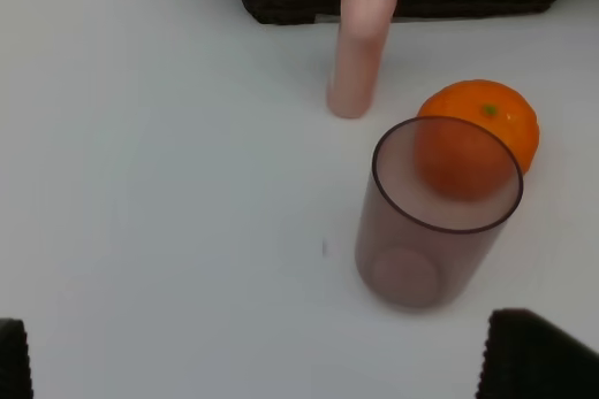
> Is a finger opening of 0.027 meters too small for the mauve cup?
yep
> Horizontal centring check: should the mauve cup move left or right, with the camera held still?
left
